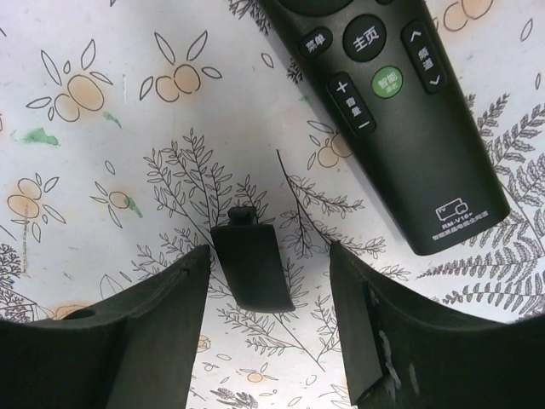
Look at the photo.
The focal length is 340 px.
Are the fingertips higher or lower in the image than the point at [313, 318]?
higher

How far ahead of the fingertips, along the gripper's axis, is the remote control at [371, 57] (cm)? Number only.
1.5

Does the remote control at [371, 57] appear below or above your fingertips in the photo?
above

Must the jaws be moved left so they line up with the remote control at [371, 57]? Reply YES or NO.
NO

